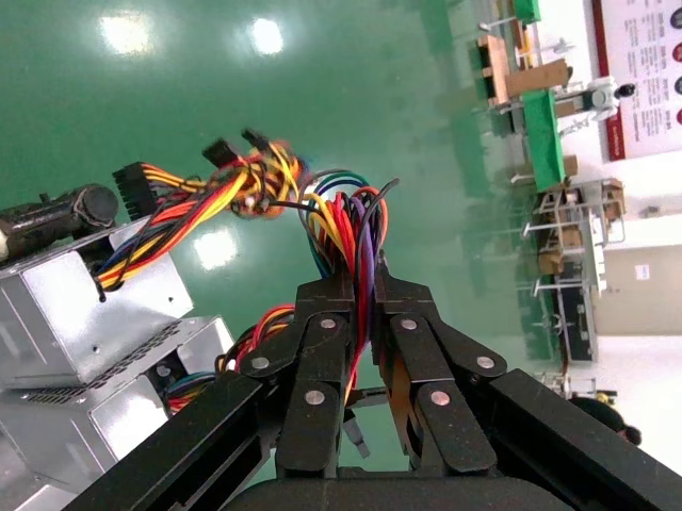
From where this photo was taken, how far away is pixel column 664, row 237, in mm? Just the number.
4962

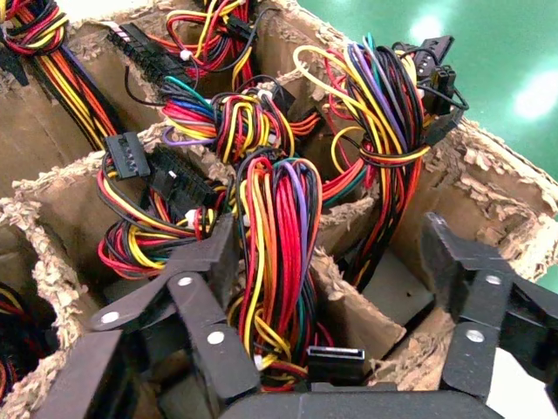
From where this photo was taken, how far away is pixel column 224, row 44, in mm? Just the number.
247

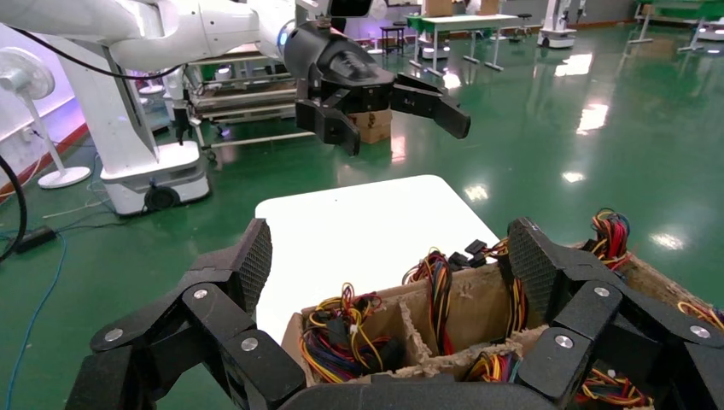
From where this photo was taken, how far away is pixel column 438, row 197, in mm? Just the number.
1082

